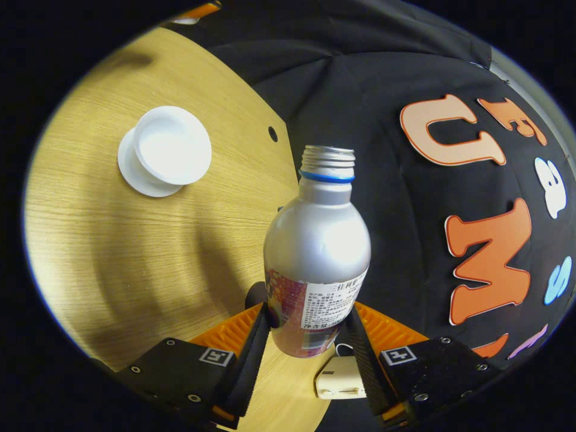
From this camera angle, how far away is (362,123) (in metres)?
0.47

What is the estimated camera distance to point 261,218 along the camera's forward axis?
359 millimetres

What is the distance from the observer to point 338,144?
508mm

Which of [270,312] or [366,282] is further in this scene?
[366,282]

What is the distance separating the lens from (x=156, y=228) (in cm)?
17.0

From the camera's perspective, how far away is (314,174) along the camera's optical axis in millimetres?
80

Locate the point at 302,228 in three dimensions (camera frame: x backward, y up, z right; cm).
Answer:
(-8.1, -0.6, 0.6)

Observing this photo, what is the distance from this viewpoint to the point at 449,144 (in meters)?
0.34

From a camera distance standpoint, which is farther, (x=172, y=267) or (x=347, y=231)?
(x=172, y=267)

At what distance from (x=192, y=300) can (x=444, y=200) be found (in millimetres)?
535

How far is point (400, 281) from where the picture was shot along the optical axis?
388 millimetres

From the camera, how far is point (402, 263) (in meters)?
0.39

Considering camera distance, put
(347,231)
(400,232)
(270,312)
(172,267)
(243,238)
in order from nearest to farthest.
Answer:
(347,231) < (270,312) < (172,267) < (243,238) < (400,232)

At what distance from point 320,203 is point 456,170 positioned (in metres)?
0.49

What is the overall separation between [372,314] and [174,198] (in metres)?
0.24

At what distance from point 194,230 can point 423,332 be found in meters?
0.58

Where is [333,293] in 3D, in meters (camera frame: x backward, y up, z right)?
(-0.081, -0.041, 0.021)

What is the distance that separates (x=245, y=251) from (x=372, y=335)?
0.782 feet

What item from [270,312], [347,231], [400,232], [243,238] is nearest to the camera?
[347,231]

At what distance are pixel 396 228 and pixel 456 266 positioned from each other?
197 millimetres

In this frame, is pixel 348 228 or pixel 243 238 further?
pixel 243 238

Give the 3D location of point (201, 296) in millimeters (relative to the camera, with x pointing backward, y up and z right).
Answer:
(-189, -104, -103)

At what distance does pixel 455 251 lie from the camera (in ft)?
1.05
